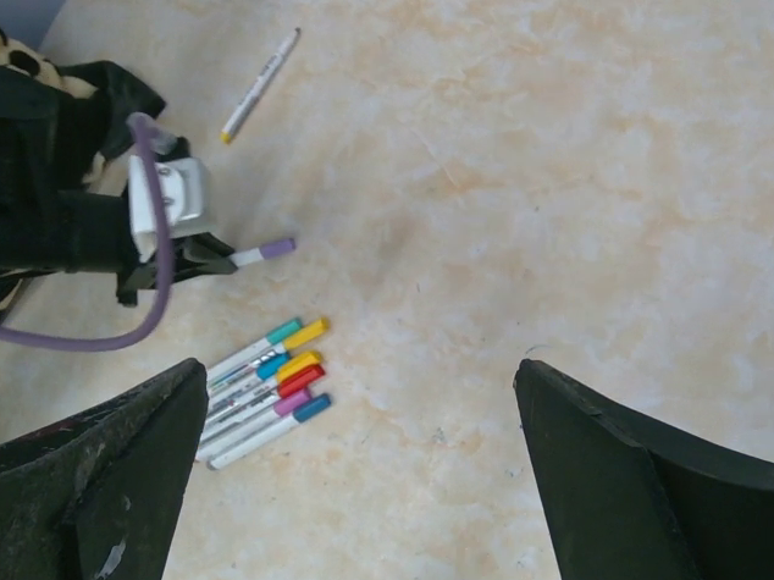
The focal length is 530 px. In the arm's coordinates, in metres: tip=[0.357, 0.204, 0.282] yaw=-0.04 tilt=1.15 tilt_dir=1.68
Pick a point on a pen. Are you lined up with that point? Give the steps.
Pen: pixel (316, 406)
Where the gripper would land if lowered straight down: (480, 411)
Offset right in the image: about -0.130 m
Offset up in the image: about 0.005 m
Image right, in the arm's axes = (cos(yaw), sin(yaw)) = (cos(-0.04), sin(-0.04)) = (0.999, -0.040)
Image up, in the arm's axes = (-sin(yaw), cos(yaw)) = (0.040, 0.999)
Move = offset right * image right + offset up * image up = -0.130 * (0.999, -0.040) + 0.005 * (0.040, 0.999) = (-0.130, 0.010) m
Target = tip + move = (0.357, 0.204) + (-0.130, 0.010) = (0.227, 0.214) m
Distance to move = sqrt((-0.130)^2 + 0.010^2) = 0.130 m
Lined up (within 0.02 m)? 0.130 >= 0.02, so no
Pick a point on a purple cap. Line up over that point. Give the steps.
Purple cap: pixel (283, 408)
Where the gripper would land if lowered straight down: (480, 411)
Offset right in the image: about -0.160 m
Offset up in the image: about 0.003 m
Image right, in the arm's axes = (cos(yaw), sin(yaw)) = (cos(-0.04), sin(-0.04)) = (0.999, -0.040)
Image up, in the arm's axes = (-sin(yaw), cos(yaw)) = (0.040, 0.999)
Move = offset right * image right + offset up * image up = -0.160 * (0.999, -0.040) + 0.003 * (0.040, 0.999) = (-0.160, 0.009) m
Target = tip + move = (0.357, 0.204) + (-0.160, 0.009) = (0.197, 0.213) m
Distance to move = sqrt((-0.160)^2 + 0.009^2) = 0.160 m
Lined up already (within 0.02 m)? 0.160 >= 0.02, so no
